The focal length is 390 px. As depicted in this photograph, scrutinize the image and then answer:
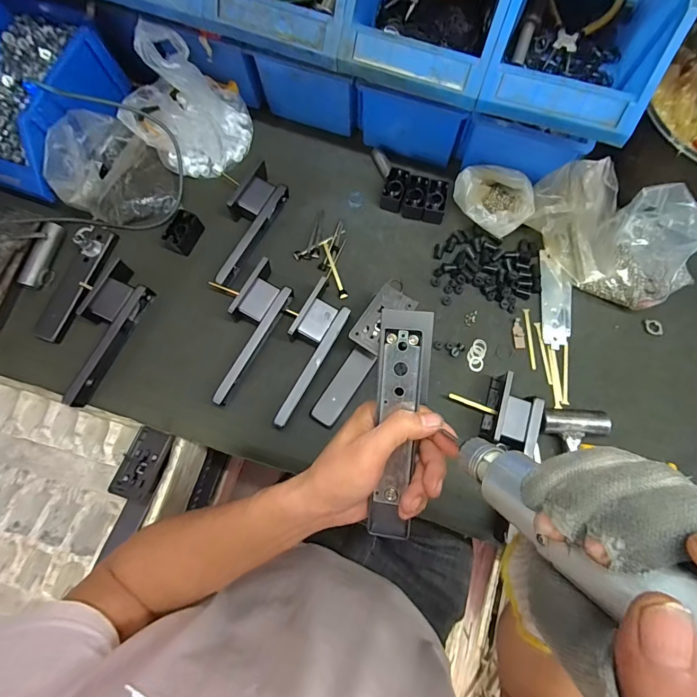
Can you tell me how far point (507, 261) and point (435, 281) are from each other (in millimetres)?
103

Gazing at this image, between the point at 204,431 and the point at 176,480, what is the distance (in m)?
0.092

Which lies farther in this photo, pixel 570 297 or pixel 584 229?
pixel 570 297

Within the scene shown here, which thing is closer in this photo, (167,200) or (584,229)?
(584,229)

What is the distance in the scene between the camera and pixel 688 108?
1.523ft

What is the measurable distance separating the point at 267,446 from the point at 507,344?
33.4cm

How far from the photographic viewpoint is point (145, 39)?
17.21 inches

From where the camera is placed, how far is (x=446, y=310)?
1.715 ft

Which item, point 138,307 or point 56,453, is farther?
point 56,453

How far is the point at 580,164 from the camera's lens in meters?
0.459

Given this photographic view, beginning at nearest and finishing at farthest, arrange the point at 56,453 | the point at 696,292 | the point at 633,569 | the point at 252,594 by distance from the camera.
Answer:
the point at 633,569 → the point at 252,594 → the point at 696,292 → the point at 56,453

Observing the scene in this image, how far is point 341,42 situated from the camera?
395 millimetres

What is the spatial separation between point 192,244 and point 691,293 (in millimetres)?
687

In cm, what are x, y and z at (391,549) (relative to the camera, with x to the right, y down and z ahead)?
(6.1, 27.4, 54.4)

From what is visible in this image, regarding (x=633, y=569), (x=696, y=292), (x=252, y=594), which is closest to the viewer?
(x=633, y=569)

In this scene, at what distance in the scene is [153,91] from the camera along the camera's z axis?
1.772 ft

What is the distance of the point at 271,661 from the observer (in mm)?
323

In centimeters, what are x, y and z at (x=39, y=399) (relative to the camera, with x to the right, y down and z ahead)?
(-43.4, 7.1, 57.0)

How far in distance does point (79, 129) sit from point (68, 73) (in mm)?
79

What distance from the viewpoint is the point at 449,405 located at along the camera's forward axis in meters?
0.495

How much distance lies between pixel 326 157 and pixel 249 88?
15.1 cm

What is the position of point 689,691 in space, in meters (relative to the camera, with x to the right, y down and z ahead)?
(0.107, 0.107, 0.122)

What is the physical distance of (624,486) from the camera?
160 millimetres
